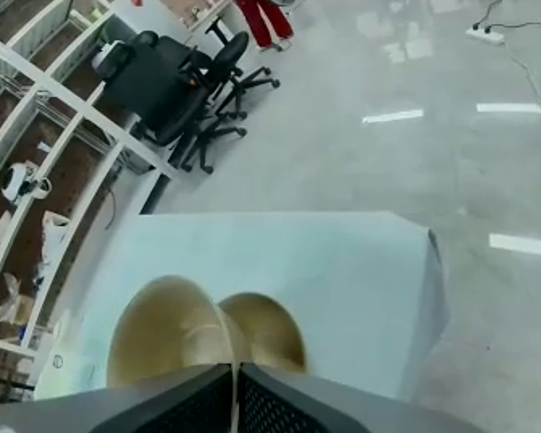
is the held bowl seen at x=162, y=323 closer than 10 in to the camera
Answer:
yes
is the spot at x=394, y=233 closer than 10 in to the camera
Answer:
yes
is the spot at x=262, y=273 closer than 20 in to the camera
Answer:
yes
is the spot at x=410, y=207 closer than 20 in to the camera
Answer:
no
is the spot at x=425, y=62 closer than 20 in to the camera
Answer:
no
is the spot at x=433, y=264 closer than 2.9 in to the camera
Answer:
no
